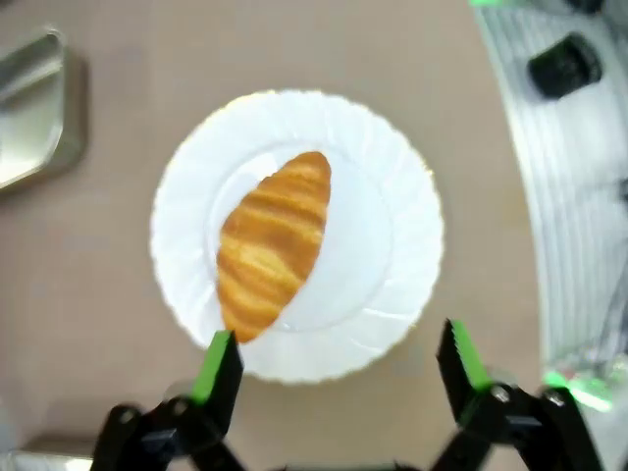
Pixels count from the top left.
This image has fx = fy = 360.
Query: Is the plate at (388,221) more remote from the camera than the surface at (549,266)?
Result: No.
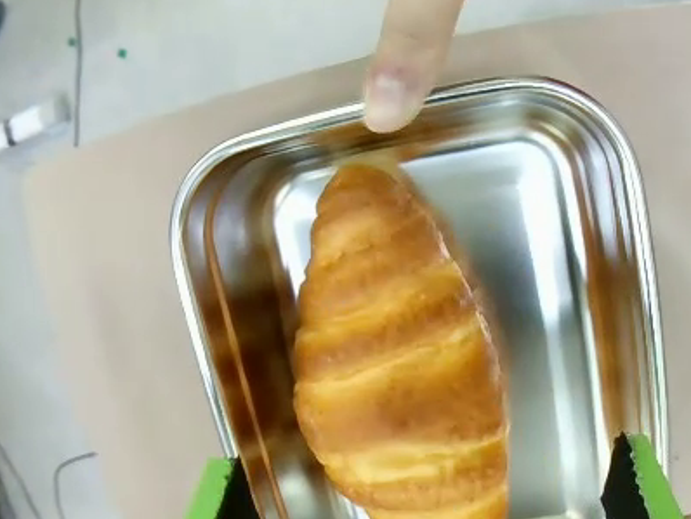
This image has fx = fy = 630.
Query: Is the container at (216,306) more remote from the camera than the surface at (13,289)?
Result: No.
